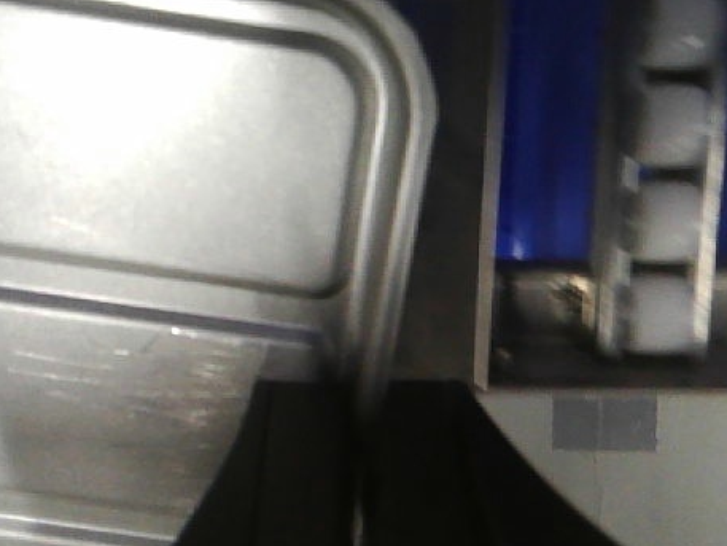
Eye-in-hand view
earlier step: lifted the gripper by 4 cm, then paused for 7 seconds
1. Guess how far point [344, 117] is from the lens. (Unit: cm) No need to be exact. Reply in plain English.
From where the picture was taken, point [344, 117] is about 11 centimetres away.
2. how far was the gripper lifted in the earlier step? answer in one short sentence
the gripper was lifted by 4 cm.
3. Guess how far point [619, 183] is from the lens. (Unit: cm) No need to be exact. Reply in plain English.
Point [619, 183] has a depth from the camera of 29 centimetres.
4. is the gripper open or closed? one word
closed
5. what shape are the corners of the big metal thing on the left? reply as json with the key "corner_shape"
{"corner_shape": "rounded"}
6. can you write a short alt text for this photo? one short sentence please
a close-up from a gripper camera shows a shiny metal tray beside a container with blue and white things in it.
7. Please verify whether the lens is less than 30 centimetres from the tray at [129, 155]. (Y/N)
Y
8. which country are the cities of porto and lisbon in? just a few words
they're in portugal
